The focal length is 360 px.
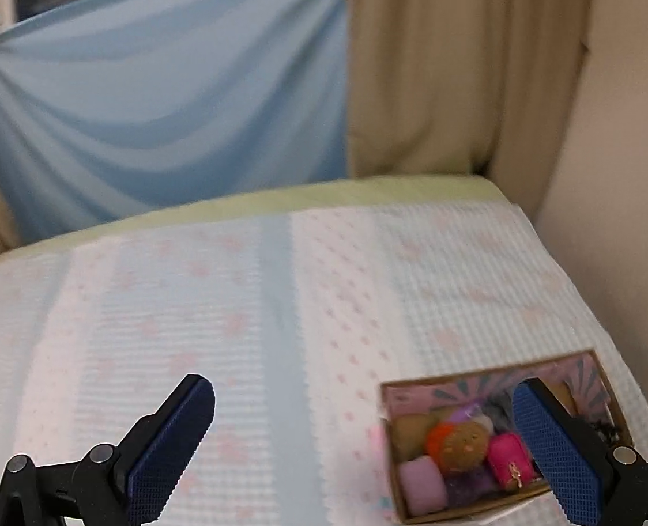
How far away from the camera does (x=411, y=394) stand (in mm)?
347

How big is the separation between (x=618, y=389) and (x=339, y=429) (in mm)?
433

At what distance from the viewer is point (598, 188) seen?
548 mm

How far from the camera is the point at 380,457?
0.370m

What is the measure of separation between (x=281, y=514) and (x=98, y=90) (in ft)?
3.120

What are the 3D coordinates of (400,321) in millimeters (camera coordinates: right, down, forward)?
(115, 88, 514)

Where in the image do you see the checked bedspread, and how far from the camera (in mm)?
(261, 364), 476 mm

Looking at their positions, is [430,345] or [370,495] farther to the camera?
[430,345]

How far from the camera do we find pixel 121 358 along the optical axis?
1.593 feet

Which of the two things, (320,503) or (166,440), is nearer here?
(166,440)

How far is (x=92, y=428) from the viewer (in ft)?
1.302

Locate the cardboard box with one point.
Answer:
[457, 514]

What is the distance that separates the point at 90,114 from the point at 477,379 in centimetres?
99.6

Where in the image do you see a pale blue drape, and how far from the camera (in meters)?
(163, 99), 0.738 meters

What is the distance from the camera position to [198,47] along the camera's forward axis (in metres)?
0.678

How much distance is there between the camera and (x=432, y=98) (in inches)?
26.07

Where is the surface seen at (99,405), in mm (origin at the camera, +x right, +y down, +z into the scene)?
(-351, 204, 424)

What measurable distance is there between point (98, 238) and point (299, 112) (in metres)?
0.578

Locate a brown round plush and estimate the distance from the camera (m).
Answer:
[466,445], 0.297 m

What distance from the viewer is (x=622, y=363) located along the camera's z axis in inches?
15.65
